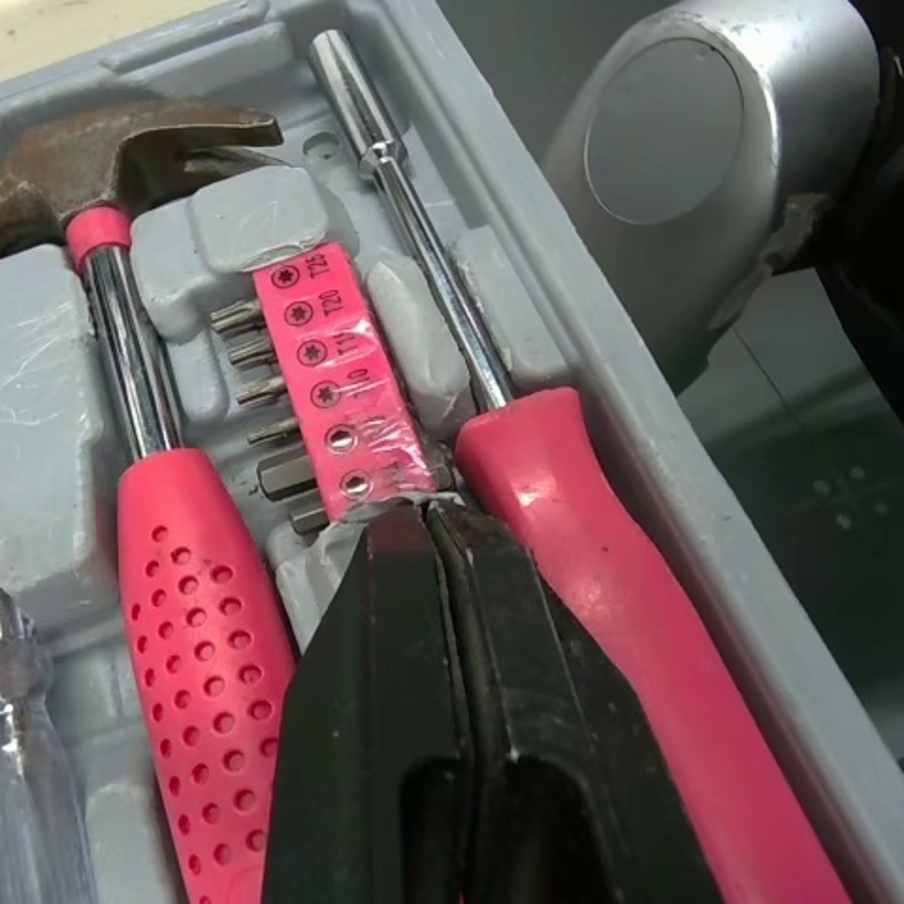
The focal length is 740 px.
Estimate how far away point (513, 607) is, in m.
0.069
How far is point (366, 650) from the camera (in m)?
0.067
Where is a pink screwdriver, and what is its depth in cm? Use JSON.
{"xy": [605, 530], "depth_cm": 9.2}
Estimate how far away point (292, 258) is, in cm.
11.6
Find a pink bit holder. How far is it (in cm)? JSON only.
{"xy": [324, 368], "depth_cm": 10.8}
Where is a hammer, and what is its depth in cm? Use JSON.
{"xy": [80, 179], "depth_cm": 12.9}
